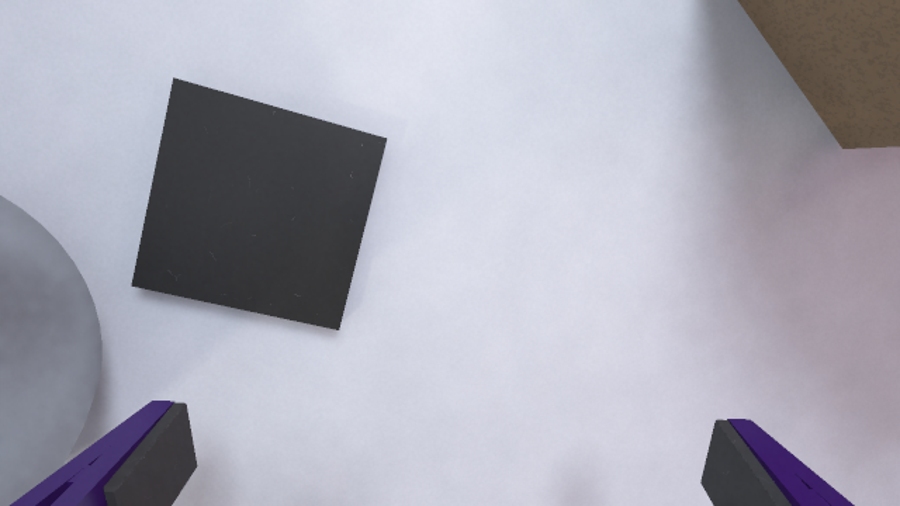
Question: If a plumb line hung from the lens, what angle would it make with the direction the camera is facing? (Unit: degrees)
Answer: 12

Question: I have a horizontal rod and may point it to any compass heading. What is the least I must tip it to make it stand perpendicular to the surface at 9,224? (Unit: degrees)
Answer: 11

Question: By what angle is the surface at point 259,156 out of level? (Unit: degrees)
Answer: 0

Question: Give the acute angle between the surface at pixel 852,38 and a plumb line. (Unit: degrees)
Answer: 0

